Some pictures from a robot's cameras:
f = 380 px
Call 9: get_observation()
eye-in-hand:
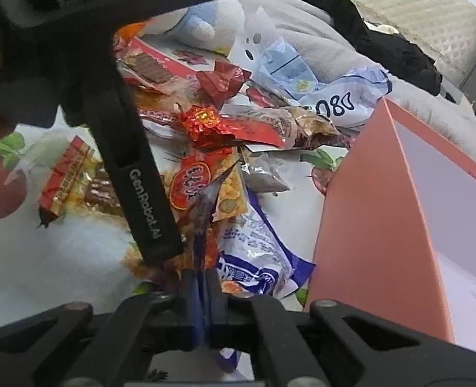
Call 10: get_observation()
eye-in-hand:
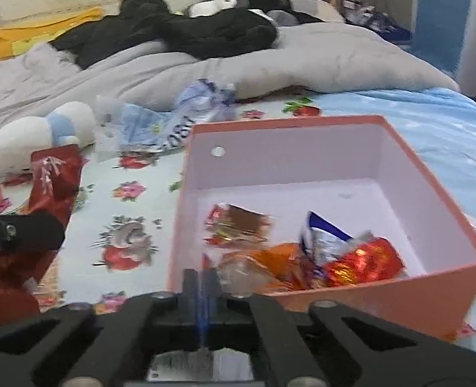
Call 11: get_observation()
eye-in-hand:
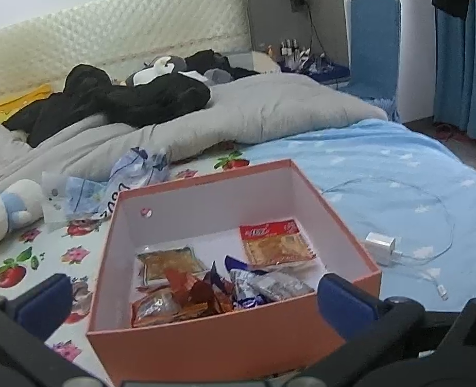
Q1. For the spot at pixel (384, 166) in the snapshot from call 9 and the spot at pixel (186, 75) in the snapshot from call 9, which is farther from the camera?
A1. The spot at pixel (186, 75) in the snapshot from call 9

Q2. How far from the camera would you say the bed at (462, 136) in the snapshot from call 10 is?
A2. 0.730 m

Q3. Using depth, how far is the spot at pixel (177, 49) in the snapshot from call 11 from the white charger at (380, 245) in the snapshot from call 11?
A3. 1.832 m

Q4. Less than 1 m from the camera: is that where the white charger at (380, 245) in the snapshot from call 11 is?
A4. Yep

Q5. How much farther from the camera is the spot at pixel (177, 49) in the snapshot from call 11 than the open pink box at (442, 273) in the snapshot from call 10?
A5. 1.752 m

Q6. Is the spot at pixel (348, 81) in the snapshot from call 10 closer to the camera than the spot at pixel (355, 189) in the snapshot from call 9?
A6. Nope

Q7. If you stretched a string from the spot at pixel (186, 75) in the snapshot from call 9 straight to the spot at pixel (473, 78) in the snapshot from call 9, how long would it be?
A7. 1.935 m

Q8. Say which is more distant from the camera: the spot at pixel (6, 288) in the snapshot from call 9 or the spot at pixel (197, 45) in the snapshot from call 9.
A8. The spot at pixel (197, 45) in the snapshot from call 9

